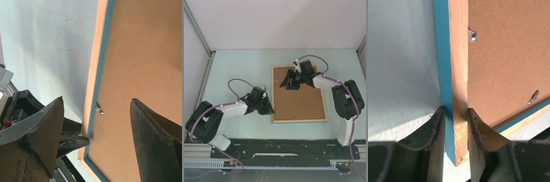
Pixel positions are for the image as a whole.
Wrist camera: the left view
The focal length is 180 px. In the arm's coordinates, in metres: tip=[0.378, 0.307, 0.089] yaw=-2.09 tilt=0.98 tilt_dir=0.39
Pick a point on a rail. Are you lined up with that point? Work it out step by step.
Rail: pixel (101, 41)
Going straight down, the gripper lands at: (146, 81)
Gap right in the image ≈ -0.065 m
Gap up in the image ≈ 0.033 m
Image right, in the arm's axes = (cos(yaw), sin(yaw)) = (cos(-2.09), sin(-2.09)) = (-0.496, -0.868)
Image up, in the arm's axes = (-sin(yaw), cos(yaw)) = (0.868, -0.496)
Move = gap right · image right + gap up · image up = -0.065 · (-0.496, -0.868) + 0.033 · (0.868, -0.496) = (0.061, 0.040) m
New position = tip + move = (0.378, 0.307) + (0.061, 0.040) = (0.439, 0.347) m
Distance to move = √(0.061² + 0.040²) = 0.073 m
Lined up (within 0.02 m)? 0.073 ≥ 0.02, so no
